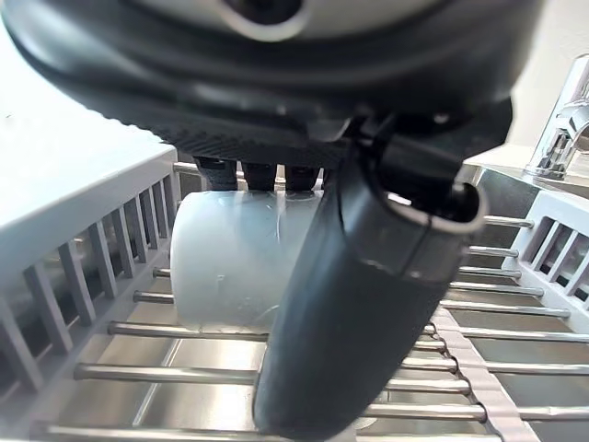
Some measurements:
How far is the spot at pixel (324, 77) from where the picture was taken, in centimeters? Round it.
5 centimeters.
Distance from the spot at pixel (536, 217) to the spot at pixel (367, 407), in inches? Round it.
11 inches.
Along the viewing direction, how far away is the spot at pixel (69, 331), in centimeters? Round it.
12 centimeters.
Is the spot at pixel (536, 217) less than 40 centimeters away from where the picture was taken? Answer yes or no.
Yes.
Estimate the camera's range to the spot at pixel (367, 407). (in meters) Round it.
0.08 meters.
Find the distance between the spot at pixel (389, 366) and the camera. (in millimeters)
69 millimeters.
